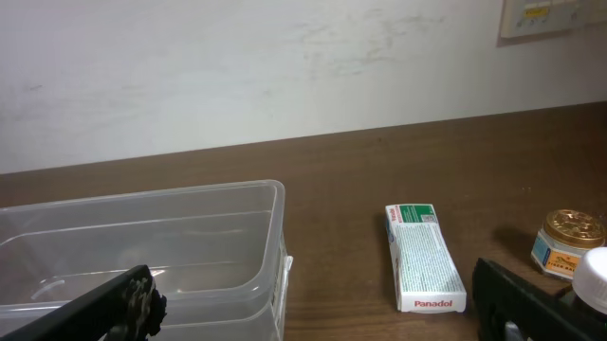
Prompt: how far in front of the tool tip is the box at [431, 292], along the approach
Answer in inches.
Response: 4.5 inches

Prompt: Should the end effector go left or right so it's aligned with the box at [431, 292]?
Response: right

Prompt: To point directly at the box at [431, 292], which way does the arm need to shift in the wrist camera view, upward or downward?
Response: down

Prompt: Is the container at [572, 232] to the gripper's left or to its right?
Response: right

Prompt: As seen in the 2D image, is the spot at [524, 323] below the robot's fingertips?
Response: yes

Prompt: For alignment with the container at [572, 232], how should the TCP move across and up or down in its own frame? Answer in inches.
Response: right: 8.8 inches, then down: 3.2 inches

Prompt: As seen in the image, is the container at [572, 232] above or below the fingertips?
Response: above

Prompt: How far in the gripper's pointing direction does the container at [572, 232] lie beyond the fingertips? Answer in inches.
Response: 5.4 inches

